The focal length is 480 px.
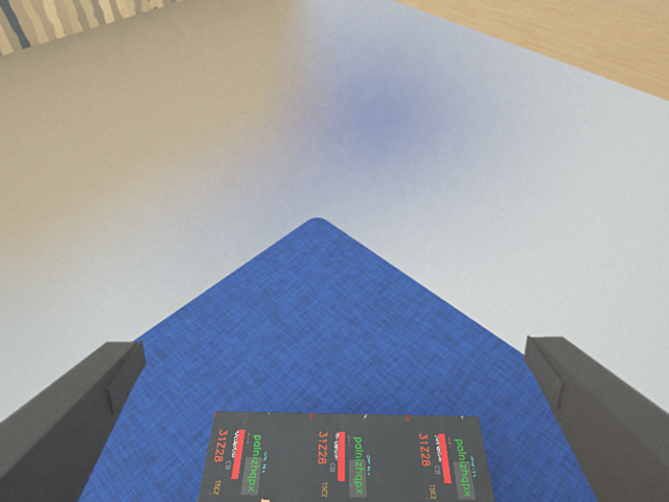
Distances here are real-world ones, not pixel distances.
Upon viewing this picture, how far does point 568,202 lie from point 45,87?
2.532ft

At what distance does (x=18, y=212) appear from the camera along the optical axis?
0.55 meters

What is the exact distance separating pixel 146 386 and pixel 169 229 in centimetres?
19.0

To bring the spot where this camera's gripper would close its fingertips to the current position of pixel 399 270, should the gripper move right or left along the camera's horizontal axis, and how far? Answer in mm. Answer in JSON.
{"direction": "right", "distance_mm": 67}

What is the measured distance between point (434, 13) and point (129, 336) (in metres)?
2.69

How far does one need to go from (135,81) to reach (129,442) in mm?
588

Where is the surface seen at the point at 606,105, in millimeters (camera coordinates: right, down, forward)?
(406, -217, 711)

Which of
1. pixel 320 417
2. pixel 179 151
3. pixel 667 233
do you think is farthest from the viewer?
pixel 179 151

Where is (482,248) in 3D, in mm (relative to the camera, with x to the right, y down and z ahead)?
(159, -3, 513)

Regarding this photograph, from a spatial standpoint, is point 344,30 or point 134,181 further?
point 344,30

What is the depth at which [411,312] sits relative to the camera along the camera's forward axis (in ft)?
1.50

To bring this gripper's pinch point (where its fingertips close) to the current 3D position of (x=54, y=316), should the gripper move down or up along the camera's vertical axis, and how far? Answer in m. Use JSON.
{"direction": "down", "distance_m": 0.040}

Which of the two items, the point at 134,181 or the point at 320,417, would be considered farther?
the point at 134,181

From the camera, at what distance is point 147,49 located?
32.61 inches

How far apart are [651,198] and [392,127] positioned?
33.3 cm

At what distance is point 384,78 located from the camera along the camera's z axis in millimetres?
762

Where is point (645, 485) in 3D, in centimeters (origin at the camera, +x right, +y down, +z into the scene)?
(4.4, 3.3, 6.8)

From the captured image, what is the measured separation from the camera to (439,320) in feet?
1.47

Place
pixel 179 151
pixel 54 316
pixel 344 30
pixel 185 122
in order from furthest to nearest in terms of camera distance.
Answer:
1. pixel 344 30
2. pixel 185 122
3. pixel 179 151
4. pixel 54 316

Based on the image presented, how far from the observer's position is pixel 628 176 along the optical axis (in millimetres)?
597

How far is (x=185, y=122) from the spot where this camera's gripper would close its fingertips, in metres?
0.64

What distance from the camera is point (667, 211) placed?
0.55 m

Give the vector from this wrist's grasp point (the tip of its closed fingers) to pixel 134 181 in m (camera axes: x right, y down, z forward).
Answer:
(-0.247, -0.108, 0.479)

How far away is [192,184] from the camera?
0.58 meters

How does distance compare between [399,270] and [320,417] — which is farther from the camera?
[399,270]

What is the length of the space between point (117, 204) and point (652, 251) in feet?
1.97

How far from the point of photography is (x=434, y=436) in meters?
0.30
